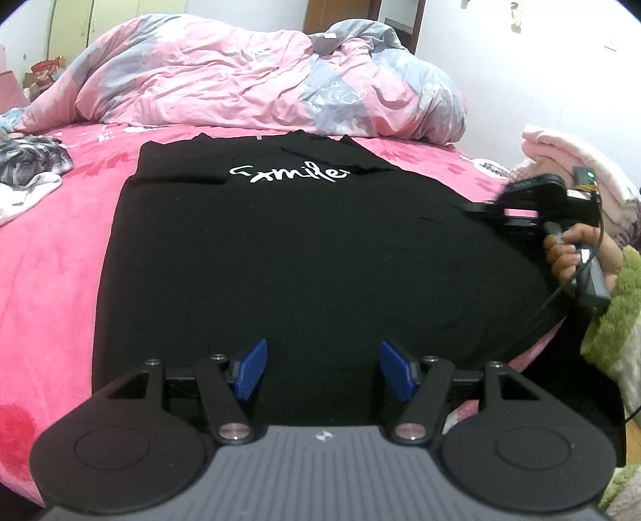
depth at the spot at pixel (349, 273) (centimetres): 22.3
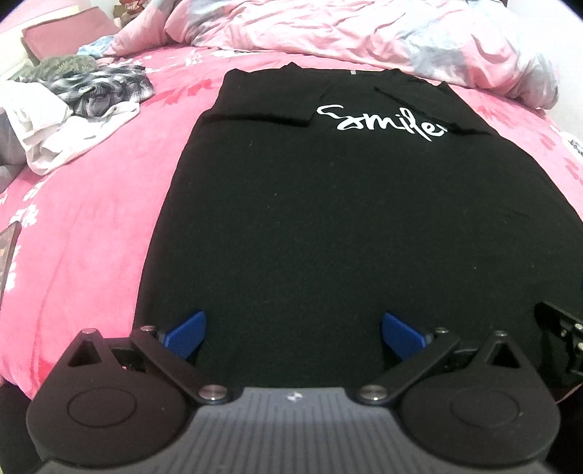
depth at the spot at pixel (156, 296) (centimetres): 14.8
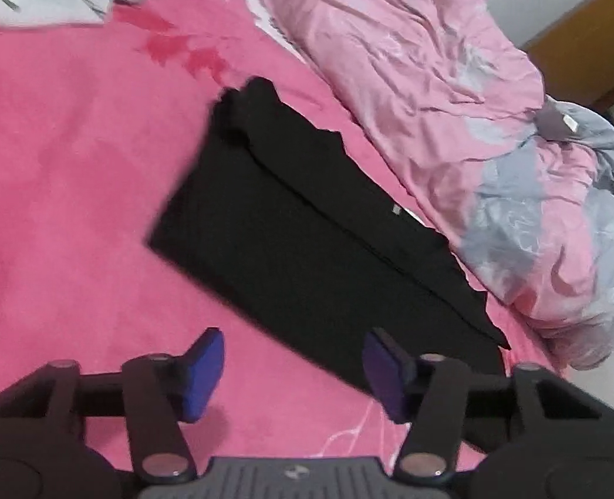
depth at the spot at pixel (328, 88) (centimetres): 58.2
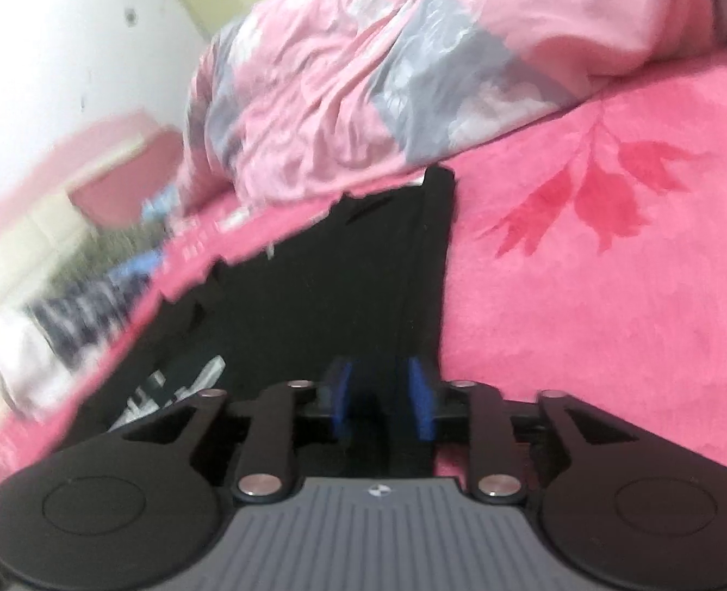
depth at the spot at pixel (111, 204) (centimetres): 123.3
